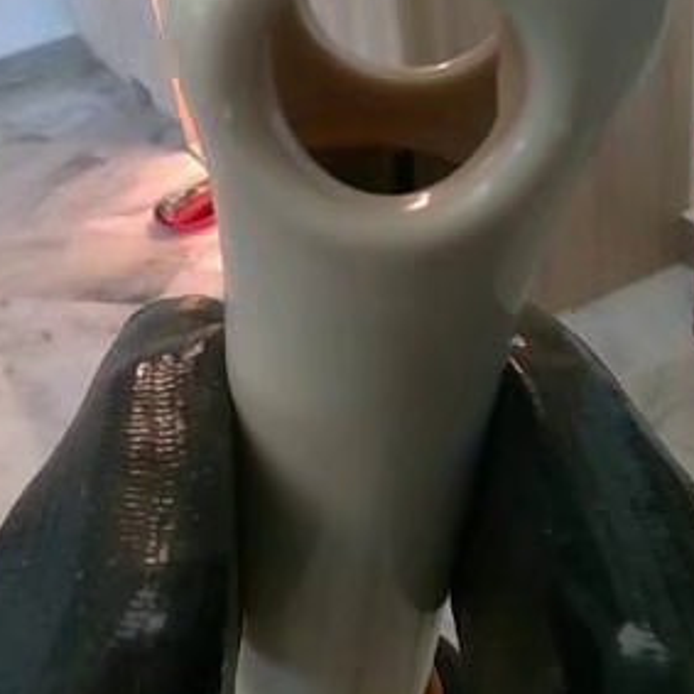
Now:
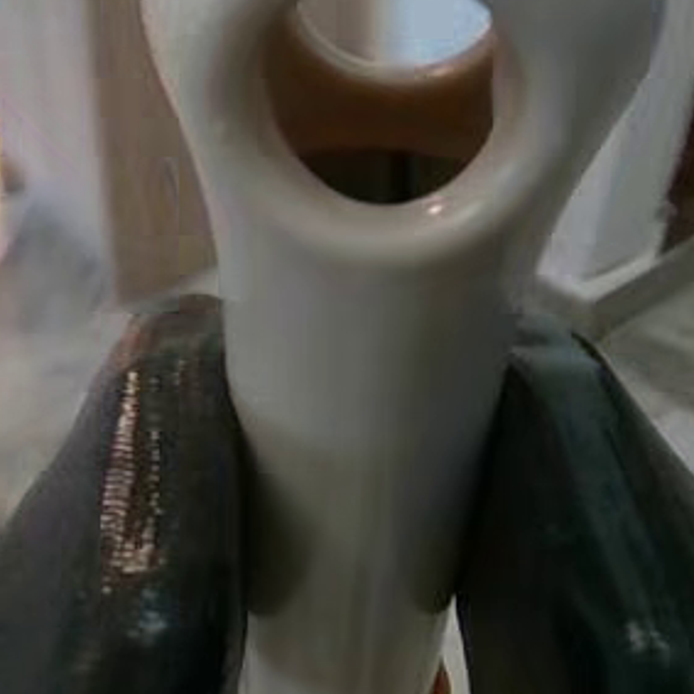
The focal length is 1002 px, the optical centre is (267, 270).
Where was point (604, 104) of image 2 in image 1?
on the gripper
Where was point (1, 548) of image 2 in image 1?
on the gripper
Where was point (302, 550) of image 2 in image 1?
on the gripper
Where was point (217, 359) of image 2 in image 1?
on the gripper
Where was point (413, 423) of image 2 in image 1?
on the gripper
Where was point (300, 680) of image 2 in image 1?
on the gripper
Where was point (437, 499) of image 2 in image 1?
on the gripper
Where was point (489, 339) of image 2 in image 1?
on the gripper
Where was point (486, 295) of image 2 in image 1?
on the gripper
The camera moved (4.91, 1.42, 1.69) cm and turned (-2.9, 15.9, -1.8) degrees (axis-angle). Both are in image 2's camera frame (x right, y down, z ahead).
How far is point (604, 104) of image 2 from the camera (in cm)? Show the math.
In image 1: it moves with the camera, so can't triangulate
Depth by eye ≈ 6.3 cm
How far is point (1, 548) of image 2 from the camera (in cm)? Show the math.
In image 1: it moves with the camera, so can't triangulate
Depth by eye ≈ 7.0 cm
